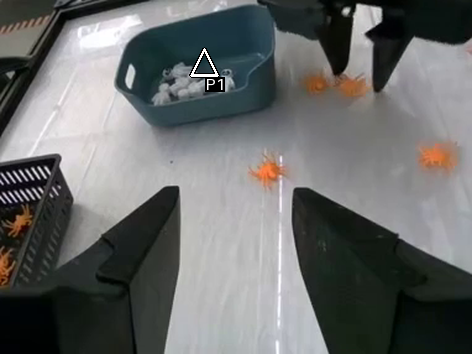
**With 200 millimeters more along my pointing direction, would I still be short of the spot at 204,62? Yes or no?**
Yes.

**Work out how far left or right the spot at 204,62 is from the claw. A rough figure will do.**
Left 8 millimeters.

